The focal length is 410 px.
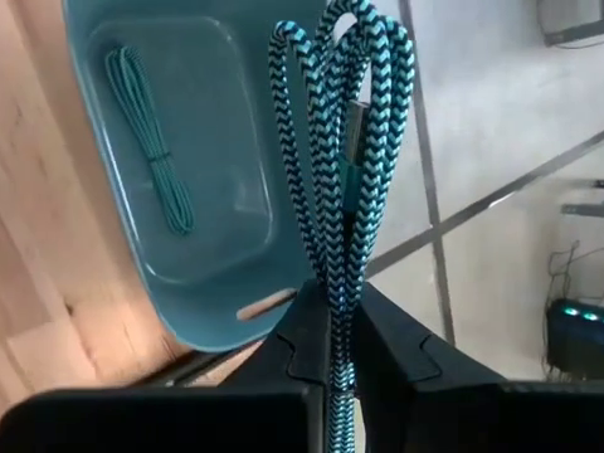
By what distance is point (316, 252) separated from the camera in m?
0.094

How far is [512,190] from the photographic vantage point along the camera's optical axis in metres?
2.502

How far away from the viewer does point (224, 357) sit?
1.409 feet

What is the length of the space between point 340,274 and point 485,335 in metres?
2.830

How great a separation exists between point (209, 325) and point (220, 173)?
0.154 meters

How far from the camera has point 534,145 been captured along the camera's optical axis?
8.486 feet

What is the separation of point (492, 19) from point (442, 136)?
0.722m

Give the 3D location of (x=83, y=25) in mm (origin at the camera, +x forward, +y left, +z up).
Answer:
(314, 169, 155)

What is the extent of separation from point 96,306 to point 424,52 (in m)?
1.875

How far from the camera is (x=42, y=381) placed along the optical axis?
0.340m

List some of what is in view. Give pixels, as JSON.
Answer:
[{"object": "thin green cable", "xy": [152, 139]}, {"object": "teal-and-black braided cable", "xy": [337, 164]}]

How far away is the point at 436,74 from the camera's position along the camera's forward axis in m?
1.915

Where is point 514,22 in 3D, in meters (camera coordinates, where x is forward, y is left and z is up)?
(2.242, -1.180, 1.139)

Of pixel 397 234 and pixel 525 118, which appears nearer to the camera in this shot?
pixel 397 234

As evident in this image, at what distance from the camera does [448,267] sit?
2.214 m

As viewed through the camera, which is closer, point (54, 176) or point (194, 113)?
point (54, 176)

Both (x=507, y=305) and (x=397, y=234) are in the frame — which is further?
(x=507, y=305)

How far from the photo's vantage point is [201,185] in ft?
1.282
